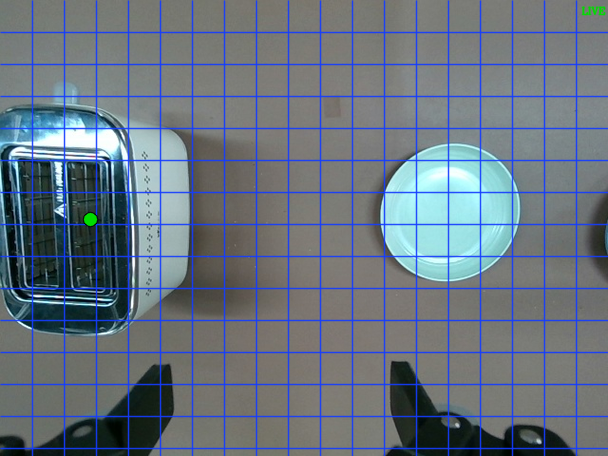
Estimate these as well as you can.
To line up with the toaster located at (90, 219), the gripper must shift left.
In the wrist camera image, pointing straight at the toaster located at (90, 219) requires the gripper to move up.
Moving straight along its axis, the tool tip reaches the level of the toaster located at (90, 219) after 259 mm.
